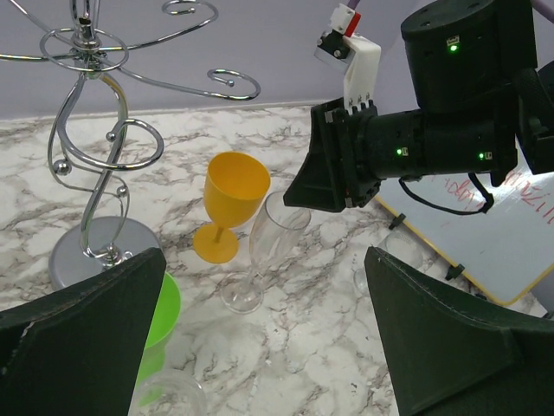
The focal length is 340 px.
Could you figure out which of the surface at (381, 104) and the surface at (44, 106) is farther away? surface at (381, 104)
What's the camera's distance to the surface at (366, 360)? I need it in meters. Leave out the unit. 0.519
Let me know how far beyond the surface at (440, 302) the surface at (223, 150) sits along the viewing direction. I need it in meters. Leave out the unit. 0.614
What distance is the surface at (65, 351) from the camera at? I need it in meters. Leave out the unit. 0.081
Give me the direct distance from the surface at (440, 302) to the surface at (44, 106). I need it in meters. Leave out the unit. 0.715
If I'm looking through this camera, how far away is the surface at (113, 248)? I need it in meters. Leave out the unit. 0.457
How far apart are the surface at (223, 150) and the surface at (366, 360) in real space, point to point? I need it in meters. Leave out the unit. 0.470
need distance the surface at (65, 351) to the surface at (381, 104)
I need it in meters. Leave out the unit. 1.065
